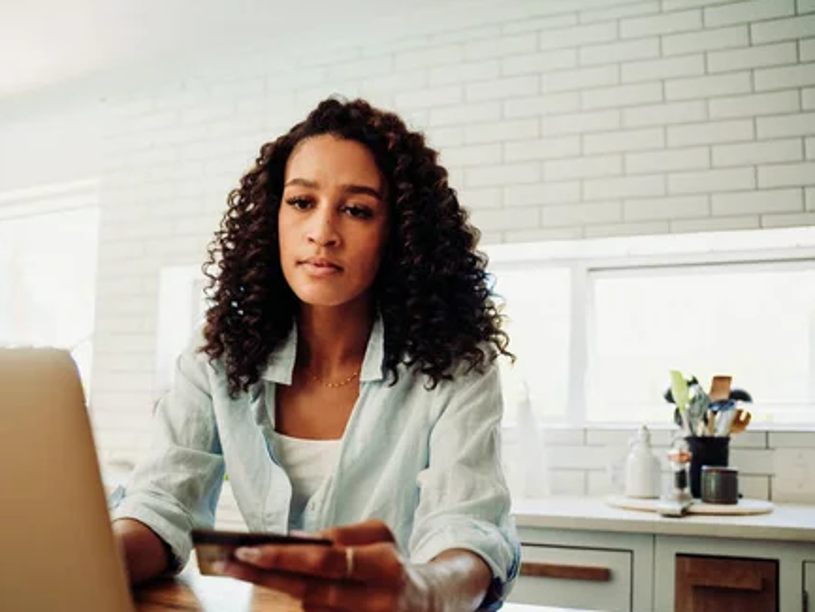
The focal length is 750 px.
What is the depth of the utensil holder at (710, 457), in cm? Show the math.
Endpoints: (698, 436), (698, 498)
True span ≈ 18.3 cm
Span in the image = 498 - 436 = 62 px
Distance from the camera = focal length · true span / span in the image = 750 · 18.3 / 62 = 221.4 cm
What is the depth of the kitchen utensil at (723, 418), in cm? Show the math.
Endpoints: (723, 401), (723, 436)
True span ≈ 10.4 cm
Span in the image = 436 - 401 = 35 px
Distance from the camera = focal length · true span / span in the image = 750 · 10.4 / 35 = 222.9 cm
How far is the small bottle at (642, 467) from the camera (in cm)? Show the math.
Endpoints: (642, 426), (642, 499)
True span ≈ 21.8 cm
Span in the image = 499 - 426 = 73 px
Distance from the camera = focal length · true span / span in the image = 750 · 21.8 / 73 = 224.0 cm
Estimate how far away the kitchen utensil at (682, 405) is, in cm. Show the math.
Endpoints: (673, 370), (689, 433)
True span ≈ 20.2 cm
Span in the image = √((689 - 673)² + (433 - 370)²) = 65 px
Distance from the camera = focal length · true span / span in the image = 750 · 20.2 / 65 = 233.1 cm
